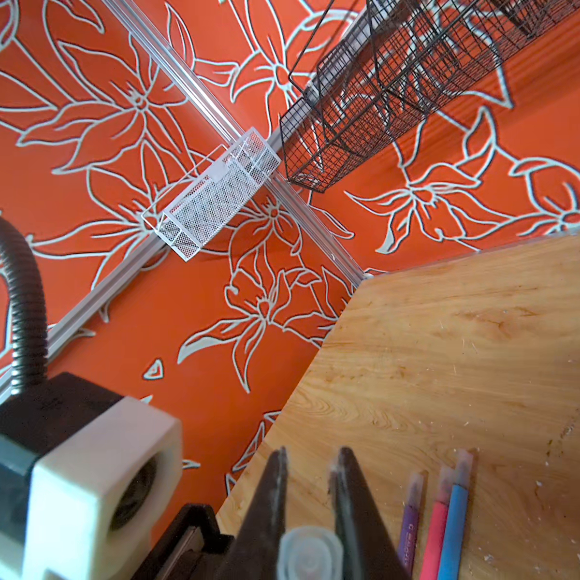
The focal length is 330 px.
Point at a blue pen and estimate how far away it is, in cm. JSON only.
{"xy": [456, 517], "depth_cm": 31.2}
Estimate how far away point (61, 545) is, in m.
0.077
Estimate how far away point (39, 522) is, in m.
0.078
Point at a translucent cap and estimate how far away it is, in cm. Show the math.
Pixel: (311, 555)
Opposite edges: (278, 552), (343, 552)
Size in the image = 343 − 278 = 65 px
Real size ≈ 1.2 cm
Distance from the camera = focal length × real size ÷ size in the image = 330 × 1.2 ÷ 65 = 6.1 cm
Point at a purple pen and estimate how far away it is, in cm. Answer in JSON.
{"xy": [411, 522], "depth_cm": 33.9}
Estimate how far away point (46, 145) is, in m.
0.609
